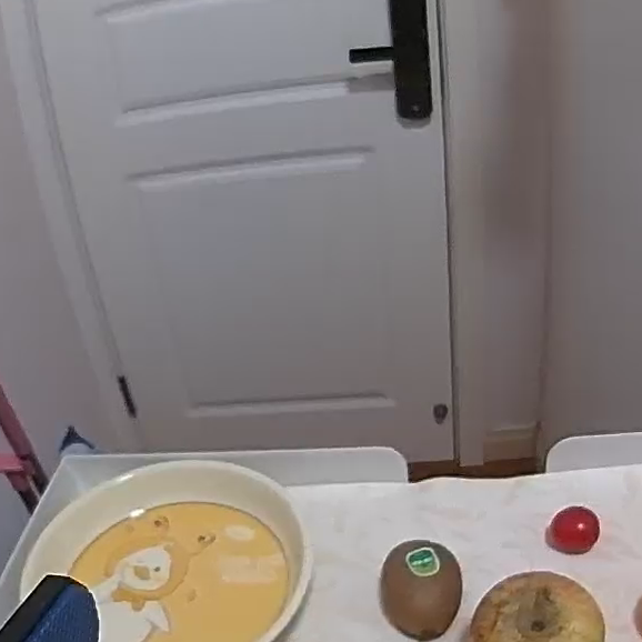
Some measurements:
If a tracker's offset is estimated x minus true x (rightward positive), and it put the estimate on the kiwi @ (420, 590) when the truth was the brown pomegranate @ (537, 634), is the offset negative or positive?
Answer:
negative
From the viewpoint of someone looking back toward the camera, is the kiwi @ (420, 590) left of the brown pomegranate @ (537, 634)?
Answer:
no
